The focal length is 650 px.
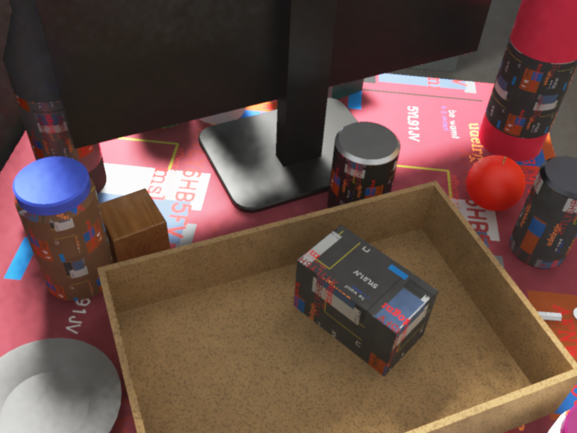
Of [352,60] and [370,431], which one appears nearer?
[370,431]

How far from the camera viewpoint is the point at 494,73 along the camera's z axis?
262.4 centimetres

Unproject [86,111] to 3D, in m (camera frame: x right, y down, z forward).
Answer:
(-0.214, -0.111, 0.687)

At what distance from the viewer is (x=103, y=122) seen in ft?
2.314

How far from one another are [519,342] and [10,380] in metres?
0.497

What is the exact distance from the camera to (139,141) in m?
0.875

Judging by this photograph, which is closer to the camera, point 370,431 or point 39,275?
point 370,431

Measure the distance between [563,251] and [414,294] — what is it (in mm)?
222

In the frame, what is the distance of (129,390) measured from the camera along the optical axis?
544 mm

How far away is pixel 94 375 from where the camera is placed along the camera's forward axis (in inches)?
24.55

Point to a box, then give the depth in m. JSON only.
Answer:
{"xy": [363, 298], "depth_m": 0.611}

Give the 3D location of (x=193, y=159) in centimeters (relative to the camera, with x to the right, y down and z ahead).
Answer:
(-12.5, -7.6, 85.6)

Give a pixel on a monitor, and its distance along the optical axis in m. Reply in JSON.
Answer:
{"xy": [241, 65], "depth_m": 0.732}

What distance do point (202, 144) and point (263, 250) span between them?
228mm

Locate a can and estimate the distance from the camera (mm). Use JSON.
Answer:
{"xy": [362, 162], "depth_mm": 705}

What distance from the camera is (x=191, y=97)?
733 millimetres

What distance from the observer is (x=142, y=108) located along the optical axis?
2.343 feet

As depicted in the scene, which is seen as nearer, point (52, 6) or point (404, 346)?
point (52, 6)

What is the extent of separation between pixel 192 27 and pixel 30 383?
1.274 ft

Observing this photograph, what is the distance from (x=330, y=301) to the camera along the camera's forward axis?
2.093 ft
